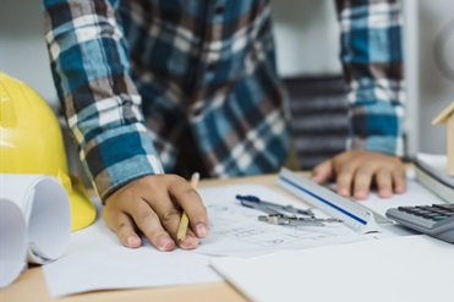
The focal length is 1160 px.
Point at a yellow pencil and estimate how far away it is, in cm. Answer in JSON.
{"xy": [184, 214], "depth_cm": 121.4}
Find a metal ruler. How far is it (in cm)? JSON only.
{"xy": [328, 202], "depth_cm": 132.1}
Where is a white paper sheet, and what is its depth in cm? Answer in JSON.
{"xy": [223, 237], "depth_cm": 120.7}
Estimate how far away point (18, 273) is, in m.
1.087
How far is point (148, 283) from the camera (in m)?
1.071
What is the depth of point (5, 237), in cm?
109.8
